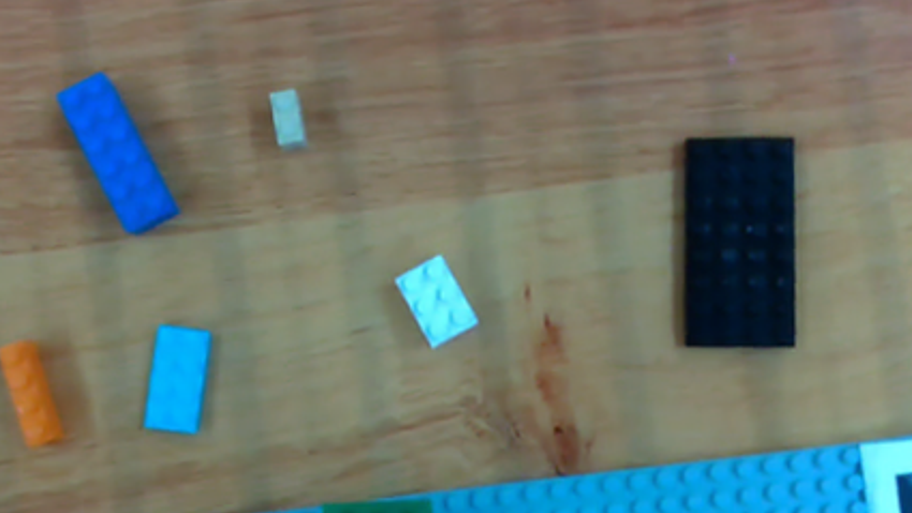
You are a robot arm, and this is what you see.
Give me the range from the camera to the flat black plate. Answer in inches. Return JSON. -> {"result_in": 11.3}
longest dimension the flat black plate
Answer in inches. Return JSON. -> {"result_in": 2.4}
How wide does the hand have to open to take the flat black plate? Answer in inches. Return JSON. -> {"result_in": 1.2}
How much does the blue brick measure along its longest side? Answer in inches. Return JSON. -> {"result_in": 1.9}
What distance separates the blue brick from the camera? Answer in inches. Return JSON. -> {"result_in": 11.3}
